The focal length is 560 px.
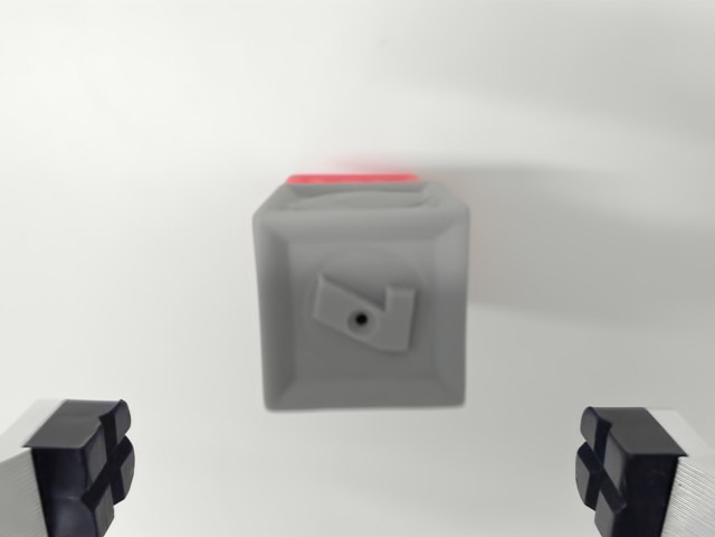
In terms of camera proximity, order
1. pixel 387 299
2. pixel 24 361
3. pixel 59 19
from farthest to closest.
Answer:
pixel 24 361
pixel 59 19
pixel 387 299

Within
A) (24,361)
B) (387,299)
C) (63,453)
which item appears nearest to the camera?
(63,453)

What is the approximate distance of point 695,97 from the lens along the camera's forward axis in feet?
0.77

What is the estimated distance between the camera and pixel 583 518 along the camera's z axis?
28.9 centimetres

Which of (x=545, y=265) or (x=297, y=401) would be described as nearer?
(x=297, y=401)

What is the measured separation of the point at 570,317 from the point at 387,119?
0.12m

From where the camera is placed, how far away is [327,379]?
153mm

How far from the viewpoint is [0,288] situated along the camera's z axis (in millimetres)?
255

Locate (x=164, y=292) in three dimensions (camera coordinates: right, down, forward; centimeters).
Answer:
(-9.1, 1.0, 25.6)

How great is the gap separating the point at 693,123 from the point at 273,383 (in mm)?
202

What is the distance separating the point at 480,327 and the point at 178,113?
161 millimetres

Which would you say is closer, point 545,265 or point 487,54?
point 487,54

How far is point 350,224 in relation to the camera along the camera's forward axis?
14.4 centimetres

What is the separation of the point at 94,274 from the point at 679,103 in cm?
26.0

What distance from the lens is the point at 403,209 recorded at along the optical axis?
145 mm

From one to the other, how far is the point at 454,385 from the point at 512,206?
4.61 inches

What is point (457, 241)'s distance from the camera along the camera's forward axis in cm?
14.3

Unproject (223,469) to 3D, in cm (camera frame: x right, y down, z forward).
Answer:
(-7.0, 9.8, 28.1)

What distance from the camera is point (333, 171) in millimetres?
242

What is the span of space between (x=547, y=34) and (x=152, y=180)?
174 mm

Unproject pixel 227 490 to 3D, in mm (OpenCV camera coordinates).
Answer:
(-69, 110, 285)

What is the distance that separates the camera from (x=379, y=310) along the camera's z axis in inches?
5.82
